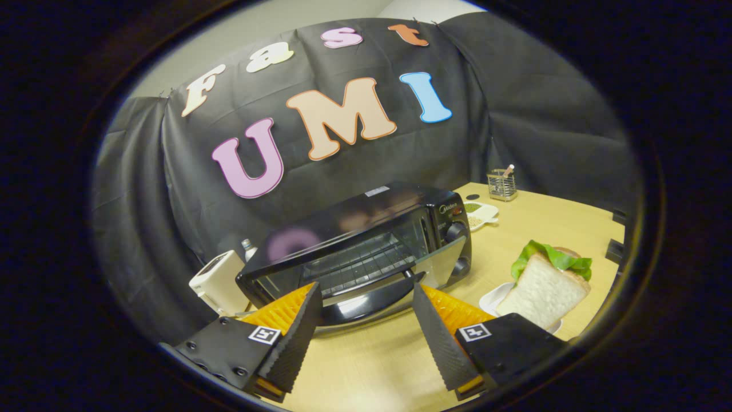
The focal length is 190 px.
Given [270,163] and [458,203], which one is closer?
[458,203]

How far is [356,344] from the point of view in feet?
0.76

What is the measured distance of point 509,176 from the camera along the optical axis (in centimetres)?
52.0

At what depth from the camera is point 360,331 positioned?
25.9 cm

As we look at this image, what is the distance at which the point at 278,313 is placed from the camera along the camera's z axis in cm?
8.7

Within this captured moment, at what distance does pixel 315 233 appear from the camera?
0.823 feet

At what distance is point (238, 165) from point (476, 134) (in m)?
1.10

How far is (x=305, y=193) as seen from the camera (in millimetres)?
661

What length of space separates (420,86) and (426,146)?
340 mm

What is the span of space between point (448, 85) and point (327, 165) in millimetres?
738

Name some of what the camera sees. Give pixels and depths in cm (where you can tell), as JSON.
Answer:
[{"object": "small white plate", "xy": [493, 297], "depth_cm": 23.2}, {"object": "pale wooden table", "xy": [372, 360]}]

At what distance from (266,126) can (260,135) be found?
0.05 metres

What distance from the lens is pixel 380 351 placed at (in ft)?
0.68

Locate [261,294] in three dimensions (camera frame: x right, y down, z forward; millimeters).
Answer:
(-150, 127, 203)

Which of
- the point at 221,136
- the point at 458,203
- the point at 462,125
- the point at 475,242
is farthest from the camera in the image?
the point at 462,125

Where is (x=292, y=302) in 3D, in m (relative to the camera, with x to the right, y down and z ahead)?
(-0.053, 0.069, 0.106)

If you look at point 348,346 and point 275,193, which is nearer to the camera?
point 348,346

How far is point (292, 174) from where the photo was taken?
2.068ft
